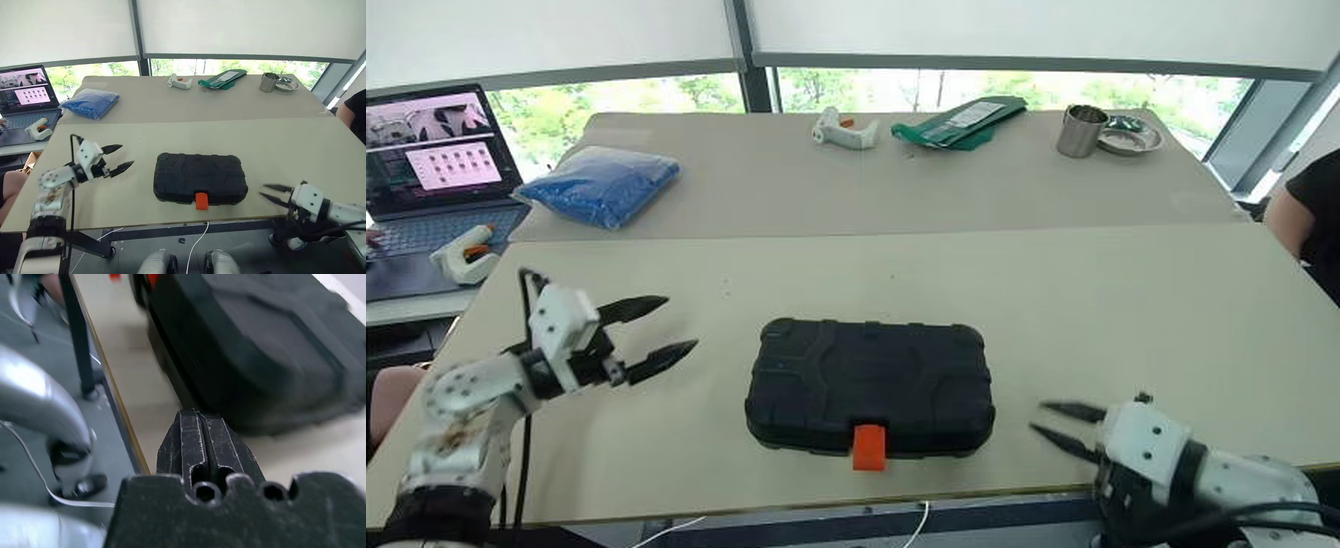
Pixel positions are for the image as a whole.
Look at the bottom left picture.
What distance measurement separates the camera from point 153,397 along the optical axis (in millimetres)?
145

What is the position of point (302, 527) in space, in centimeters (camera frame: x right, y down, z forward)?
(2.6, 2.6, 4.9)

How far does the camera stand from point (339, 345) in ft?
0.438

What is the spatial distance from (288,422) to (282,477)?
37mm

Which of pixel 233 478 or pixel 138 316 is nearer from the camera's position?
pixel 233 478

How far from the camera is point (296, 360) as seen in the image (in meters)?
0.112

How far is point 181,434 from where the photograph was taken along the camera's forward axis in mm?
76

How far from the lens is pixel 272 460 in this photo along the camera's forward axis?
142 millimetres

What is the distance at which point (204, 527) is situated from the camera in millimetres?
49

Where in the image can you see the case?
[257,348]

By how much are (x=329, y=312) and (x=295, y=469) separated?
0.111 metres

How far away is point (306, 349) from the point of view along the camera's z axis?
0.122 metres

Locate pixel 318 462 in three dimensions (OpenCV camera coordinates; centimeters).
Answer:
(9.1, 3.6, 15.0)

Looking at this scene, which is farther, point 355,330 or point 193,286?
point 355,330

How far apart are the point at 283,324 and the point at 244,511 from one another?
11.1 cm

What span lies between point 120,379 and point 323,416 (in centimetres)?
12.7

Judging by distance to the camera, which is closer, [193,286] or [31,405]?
[193,286]

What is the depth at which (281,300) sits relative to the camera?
0.139 meters
